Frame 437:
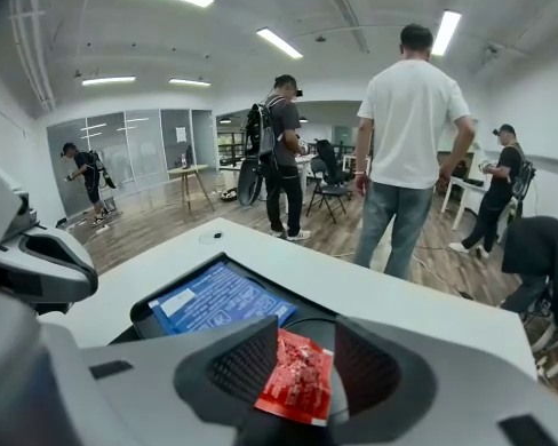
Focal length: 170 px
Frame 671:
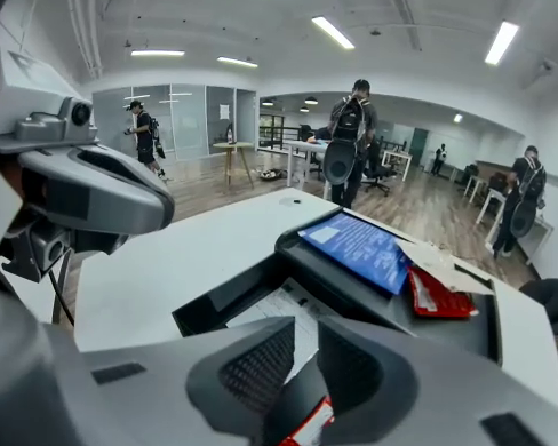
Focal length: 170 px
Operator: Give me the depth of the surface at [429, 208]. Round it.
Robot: about 237 cm
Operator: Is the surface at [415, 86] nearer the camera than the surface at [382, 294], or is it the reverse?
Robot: the surface at [382, 294]
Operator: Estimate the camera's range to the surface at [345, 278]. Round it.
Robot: about 15 cm
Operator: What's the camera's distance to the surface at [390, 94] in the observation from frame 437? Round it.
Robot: about 57 cm
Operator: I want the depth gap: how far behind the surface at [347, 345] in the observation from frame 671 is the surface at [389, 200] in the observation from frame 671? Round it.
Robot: about 247 cm
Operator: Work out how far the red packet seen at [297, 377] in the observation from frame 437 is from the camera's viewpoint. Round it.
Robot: about 9 cm
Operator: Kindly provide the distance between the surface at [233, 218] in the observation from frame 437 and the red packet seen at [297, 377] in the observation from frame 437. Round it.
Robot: about 239 cm
